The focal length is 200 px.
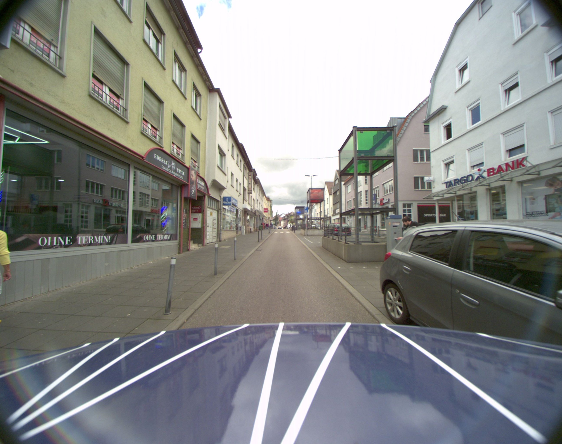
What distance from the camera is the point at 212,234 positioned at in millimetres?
13468

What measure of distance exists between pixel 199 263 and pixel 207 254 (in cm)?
212

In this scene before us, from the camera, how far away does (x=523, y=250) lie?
1533 mm

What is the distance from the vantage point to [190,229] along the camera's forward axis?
1136cm

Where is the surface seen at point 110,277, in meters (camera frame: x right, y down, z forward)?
(-4.67, 1.46, 5.36)

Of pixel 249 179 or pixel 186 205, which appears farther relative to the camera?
pixel 249 179

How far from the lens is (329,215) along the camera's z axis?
5375 cm

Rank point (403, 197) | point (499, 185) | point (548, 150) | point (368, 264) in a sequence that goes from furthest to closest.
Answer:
point (403, 197), point (499, 185), point (548, 150), point (368, 264)

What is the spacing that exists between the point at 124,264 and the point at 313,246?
10.0 meters

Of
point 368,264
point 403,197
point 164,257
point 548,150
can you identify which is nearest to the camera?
point 368,264

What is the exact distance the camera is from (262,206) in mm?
46691

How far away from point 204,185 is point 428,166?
74.6ft

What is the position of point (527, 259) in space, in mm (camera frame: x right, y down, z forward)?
(1795, 258, 1446)

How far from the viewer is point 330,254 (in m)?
9.69

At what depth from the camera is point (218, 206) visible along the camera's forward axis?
14.5 m

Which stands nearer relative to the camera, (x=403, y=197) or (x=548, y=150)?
(x=548, y=150)

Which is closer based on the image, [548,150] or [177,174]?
[177,174]

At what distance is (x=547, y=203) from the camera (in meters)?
9.35

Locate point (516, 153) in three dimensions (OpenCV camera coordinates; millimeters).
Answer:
(12762, -3838, 10736)

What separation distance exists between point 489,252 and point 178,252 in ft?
31.8

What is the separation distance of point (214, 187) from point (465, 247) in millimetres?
13527

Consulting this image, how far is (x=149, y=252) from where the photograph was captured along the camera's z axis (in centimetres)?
698

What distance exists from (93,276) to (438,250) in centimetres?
704
